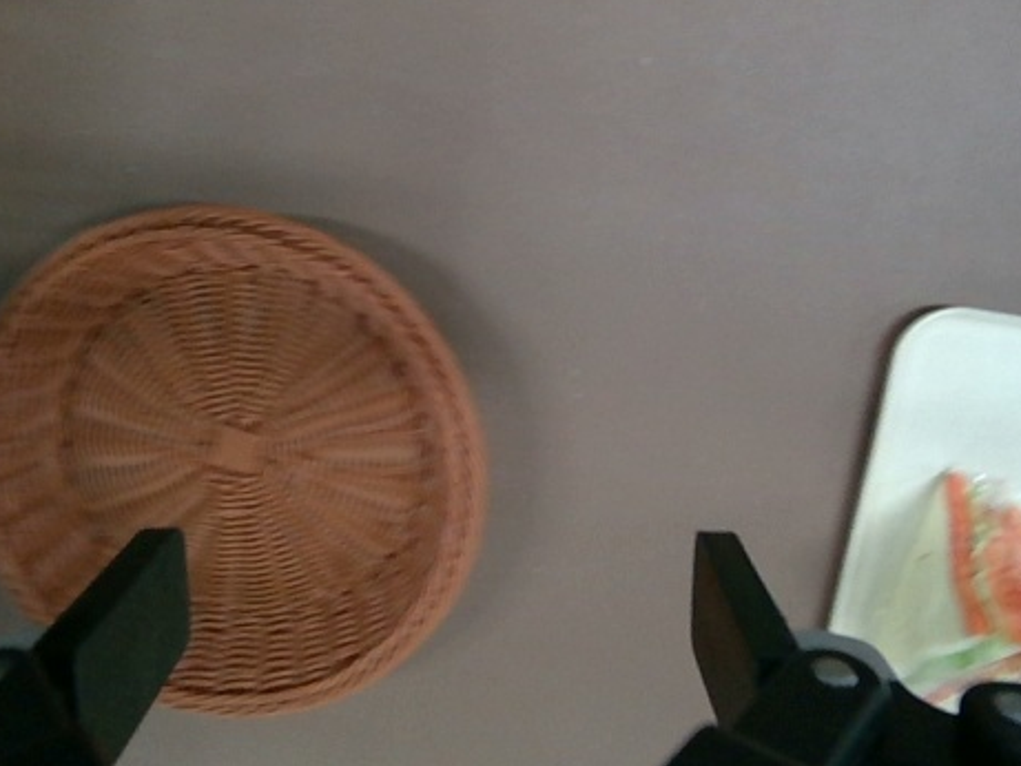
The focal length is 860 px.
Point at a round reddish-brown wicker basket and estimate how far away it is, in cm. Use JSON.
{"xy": [211, 373], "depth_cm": 49.5}
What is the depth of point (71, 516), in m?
0.512
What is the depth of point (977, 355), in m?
0.495
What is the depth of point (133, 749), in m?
0.558
